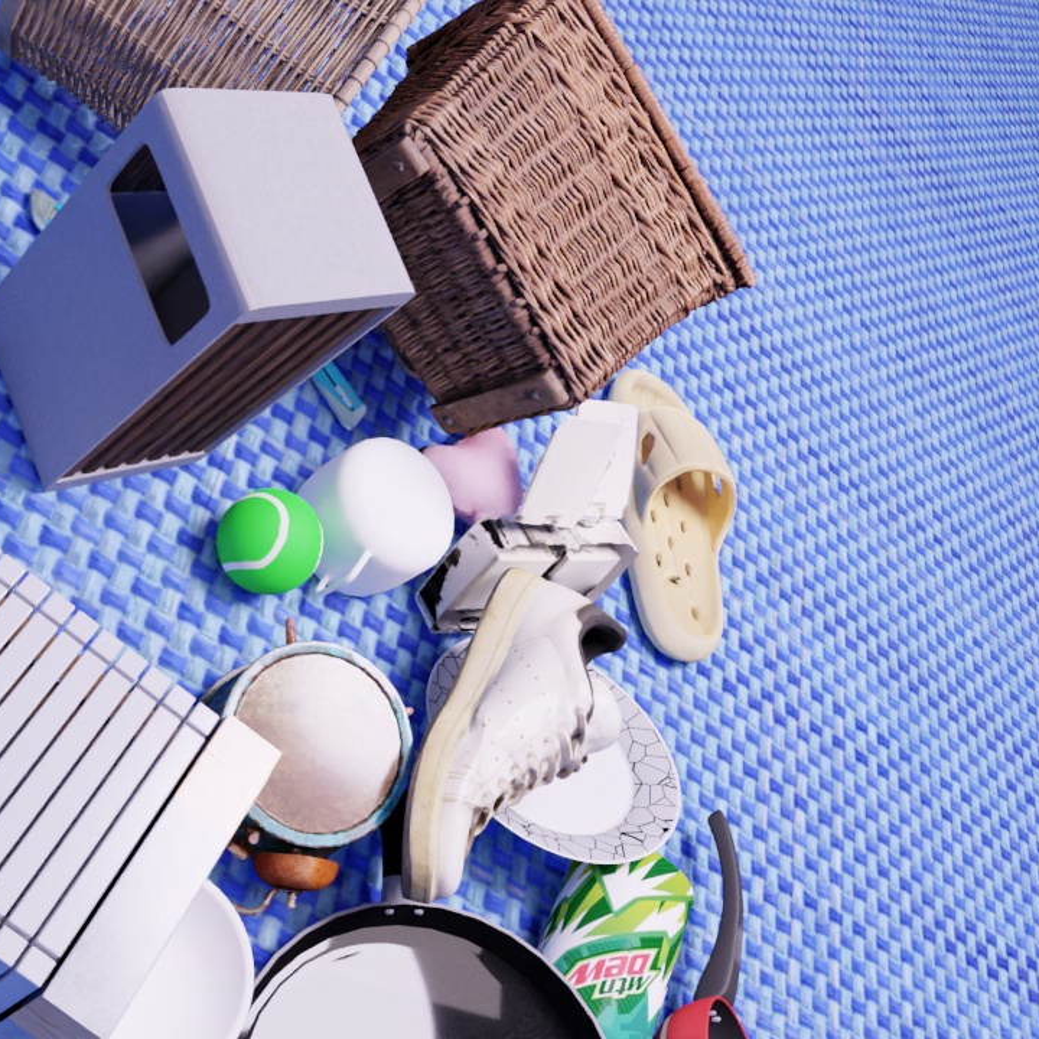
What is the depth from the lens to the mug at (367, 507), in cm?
86.1
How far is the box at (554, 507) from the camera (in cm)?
90.1
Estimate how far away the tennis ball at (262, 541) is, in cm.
81.0
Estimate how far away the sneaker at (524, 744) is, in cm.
78.7
